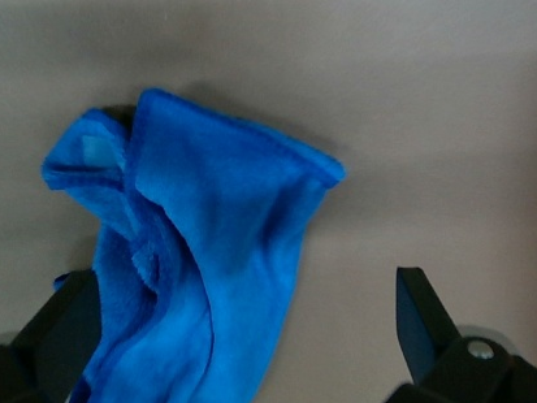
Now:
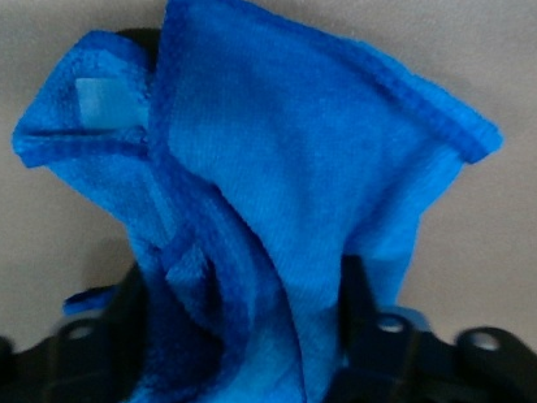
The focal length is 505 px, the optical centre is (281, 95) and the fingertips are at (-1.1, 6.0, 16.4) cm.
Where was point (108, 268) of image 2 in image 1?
[85, 257]
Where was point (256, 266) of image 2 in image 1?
[182, 256]
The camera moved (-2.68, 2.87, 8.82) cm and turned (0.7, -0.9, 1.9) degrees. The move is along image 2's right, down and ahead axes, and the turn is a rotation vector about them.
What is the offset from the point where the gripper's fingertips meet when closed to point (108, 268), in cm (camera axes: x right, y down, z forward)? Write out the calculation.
Same point in image 1: (85, 257)
Lens distortion: small
With the camera's turn undone = (85, 257) rotated by (-0.7, 0.9, -1.9) degrees = (99, 269)
Disparity in x = 99 - 108 = -9 px, too small to triangulate
Estimated depth: about 14.9 cm
Right of the camera = (x - centre x) * depth / focal length = (108 - 281) * 14.9 / 505 = -5.1 cm
Down from the camera = (y - centre y) * depth / focal length = (268 - 95) * 14.9 / 505 = 5.1 cm
Offset = (right, down, depth) - fingertips = (-5.1, 5.1, 14.9) - (-1.1, 6.0, 16.4) = (-4.0, -0.9, -1.5) cm
If I closed now, would that point be between the fingertips? maybe
